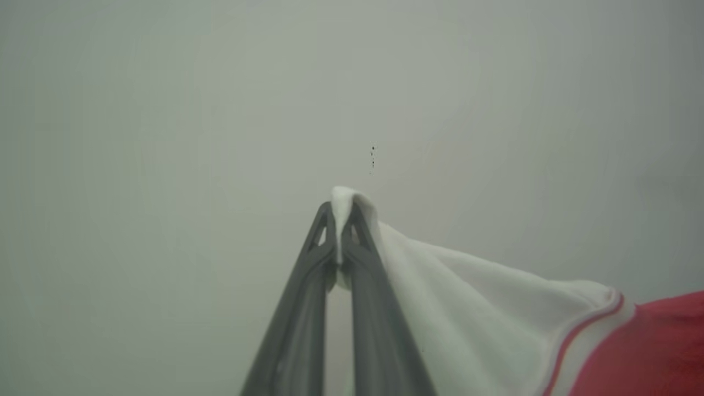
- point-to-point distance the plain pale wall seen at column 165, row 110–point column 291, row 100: 19 cm
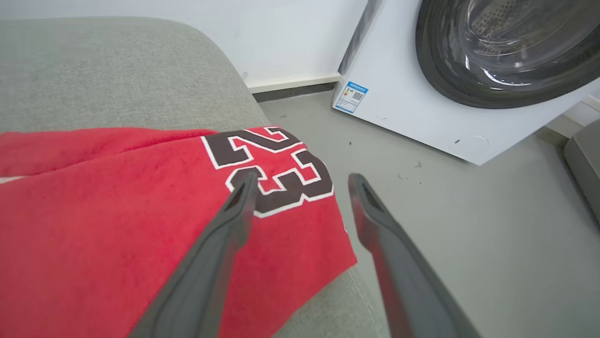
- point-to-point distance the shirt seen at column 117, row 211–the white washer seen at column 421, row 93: 80 cm
